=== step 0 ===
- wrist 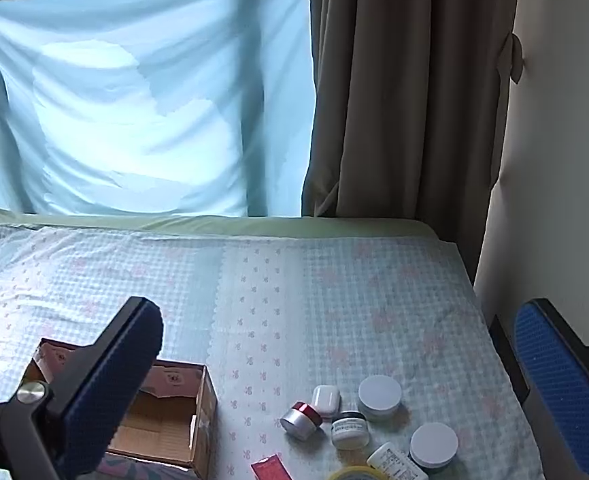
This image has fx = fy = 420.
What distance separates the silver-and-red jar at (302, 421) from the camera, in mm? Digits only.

581

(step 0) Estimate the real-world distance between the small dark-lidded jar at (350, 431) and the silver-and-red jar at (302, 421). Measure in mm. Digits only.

71

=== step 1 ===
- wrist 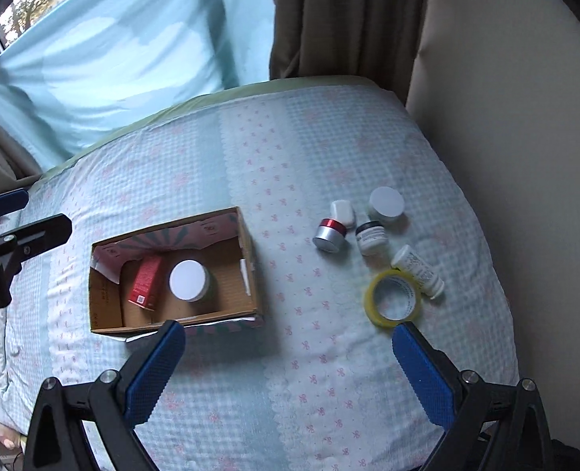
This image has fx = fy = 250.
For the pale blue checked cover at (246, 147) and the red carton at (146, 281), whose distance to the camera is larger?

pale blue checked cover

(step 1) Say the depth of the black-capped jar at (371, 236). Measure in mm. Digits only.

395

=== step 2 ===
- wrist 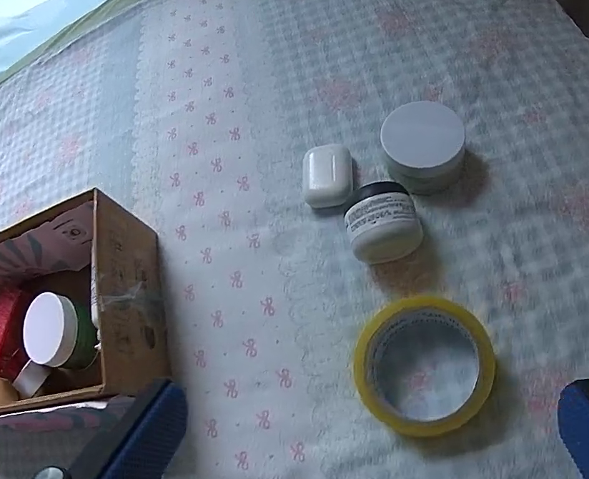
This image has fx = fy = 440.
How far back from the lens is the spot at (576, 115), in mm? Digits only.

330

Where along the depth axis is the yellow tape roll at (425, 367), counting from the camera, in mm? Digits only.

297

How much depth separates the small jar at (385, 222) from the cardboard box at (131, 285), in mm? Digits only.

46

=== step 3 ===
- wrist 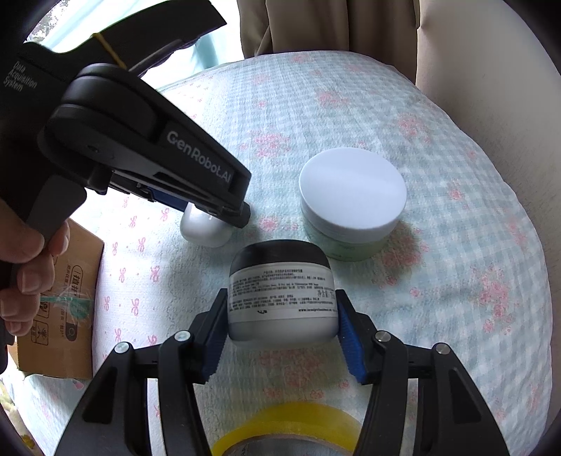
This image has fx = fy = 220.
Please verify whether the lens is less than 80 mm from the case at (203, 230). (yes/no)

No.

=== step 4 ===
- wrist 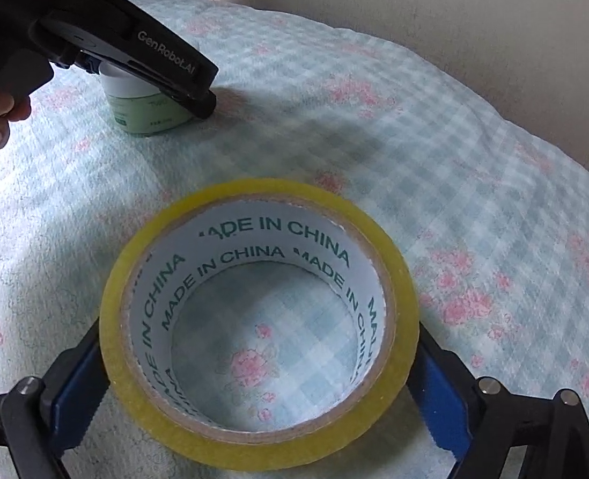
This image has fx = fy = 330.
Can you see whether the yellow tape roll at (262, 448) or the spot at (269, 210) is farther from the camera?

spot at (269, 210)

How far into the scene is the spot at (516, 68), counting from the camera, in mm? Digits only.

303

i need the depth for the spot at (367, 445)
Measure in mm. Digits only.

107

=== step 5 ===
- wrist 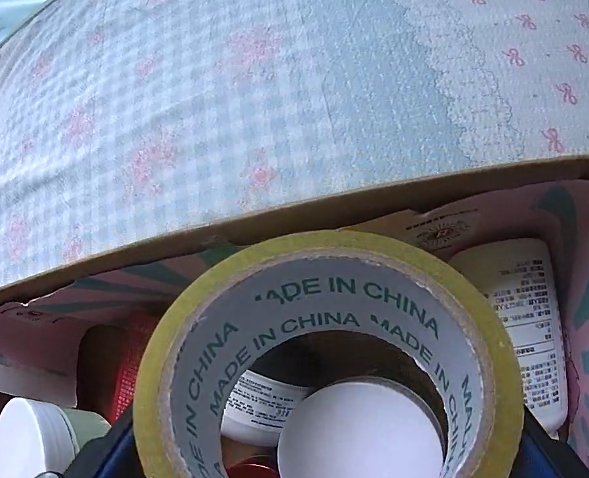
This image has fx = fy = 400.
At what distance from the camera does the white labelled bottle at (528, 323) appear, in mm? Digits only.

134

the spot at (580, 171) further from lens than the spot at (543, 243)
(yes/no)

No.

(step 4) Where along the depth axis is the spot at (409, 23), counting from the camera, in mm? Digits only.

372

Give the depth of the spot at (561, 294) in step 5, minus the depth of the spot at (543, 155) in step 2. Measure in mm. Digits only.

-179

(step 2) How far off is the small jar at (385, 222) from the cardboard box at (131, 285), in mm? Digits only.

210

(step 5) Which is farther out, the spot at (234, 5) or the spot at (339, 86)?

spot at (234, 5)

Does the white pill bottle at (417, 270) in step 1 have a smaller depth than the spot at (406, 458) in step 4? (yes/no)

No.

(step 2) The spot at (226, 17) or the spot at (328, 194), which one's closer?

spot at (328, 194)

